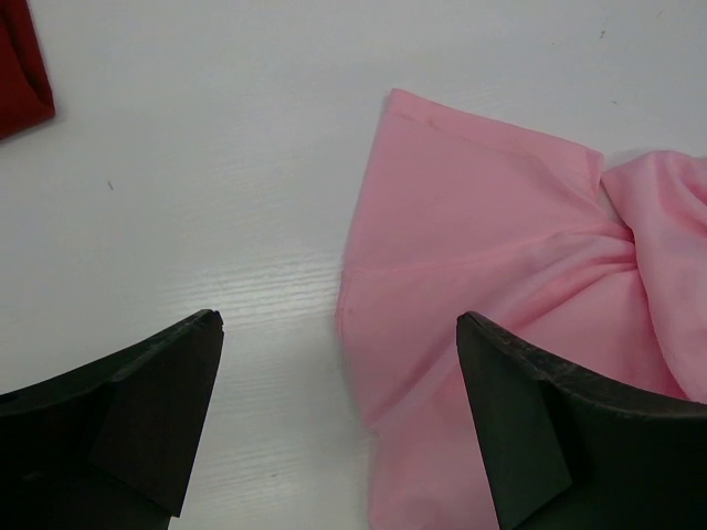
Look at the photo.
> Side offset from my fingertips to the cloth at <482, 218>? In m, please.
My estimate is 0.091 m to the right.
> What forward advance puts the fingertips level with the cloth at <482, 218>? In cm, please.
Roughly 13.0 cm ahead of the tips.
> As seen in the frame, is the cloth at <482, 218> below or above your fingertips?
In the frame, the cloth at <482, 218> is above the fingertips.
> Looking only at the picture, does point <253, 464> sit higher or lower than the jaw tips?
Point <253, 464> is lower in the picture.
